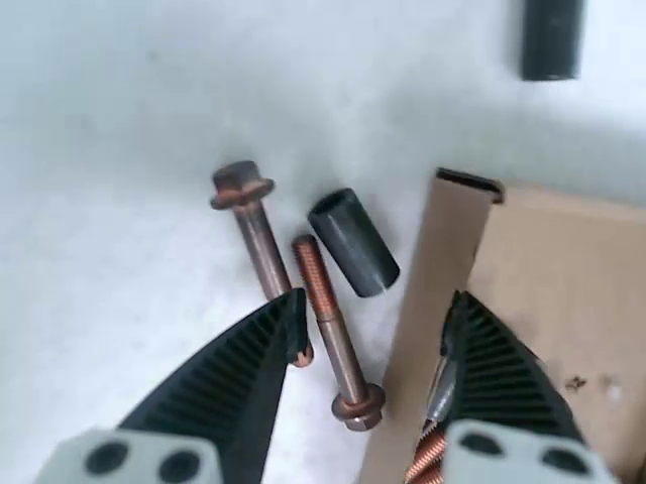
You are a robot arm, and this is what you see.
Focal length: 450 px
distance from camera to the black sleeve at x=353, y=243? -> The camera sees the black sleeve at x=353, y=243 at a depth of 5.7 inches.
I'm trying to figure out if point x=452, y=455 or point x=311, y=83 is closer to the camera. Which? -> Out of point x=452, y=455 and point x=311, y=83, closest to the camera is point x=452, y=455.
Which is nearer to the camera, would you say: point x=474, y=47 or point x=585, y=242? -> Out of point x=474, y=47 and point x=585, y=242, closest to the camera is point x=474, y=47.
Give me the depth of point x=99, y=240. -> The camera sees point x=99, y=240 at a depth of 5.5 inches.
